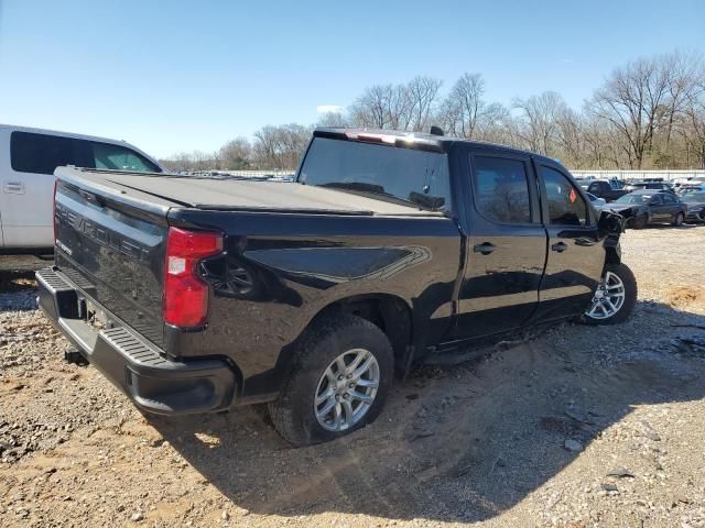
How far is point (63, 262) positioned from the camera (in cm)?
380

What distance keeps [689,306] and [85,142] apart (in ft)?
26.7

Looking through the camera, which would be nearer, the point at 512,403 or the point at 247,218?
the point at 247,218

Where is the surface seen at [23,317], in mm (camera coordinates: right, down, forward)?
(-3207, 521, 5324)

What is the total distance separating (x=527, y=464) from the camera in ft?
10.7

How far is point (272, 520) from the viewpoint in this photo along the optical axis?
265 cm

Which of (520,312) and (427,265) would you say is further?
(520,312)

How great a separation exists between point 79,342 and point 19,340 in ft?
6.60

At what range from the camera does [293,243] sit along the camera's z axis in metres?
2.78

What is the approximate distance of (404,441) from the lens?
343cm

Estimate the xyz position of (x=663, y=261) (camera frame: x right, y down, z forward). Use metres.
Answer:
(6.56, -0.06, 11.52)

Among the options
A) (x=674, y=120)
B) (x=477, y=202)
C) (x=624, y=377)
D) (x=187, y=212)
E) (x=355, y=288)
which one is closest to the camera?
(x=187, y=212)

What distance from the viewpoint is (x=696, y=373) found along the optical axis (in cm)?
473

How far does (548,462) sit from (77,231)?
10.6ft

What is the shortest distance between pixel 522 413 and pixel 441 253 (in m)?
1.36

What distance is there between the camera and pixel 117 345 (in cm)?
274

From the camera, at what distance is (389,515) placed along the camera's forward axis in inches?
107

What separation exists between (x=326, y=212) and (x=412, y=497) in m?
1.59

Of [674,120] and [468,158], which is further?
[674,120]

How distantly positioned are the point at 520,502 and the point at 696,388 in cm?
243

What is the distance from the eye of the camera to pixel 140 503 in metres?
2.70

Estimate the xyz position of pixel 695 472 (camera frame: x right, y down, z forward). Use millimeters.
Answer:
(2013, 1225, 3203)

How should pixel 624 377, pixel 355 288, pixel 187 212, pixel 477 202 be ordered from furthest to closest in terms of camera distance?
pixel 624 377 → pixel 477 202 → pixel 355 288 → pixel 187 212
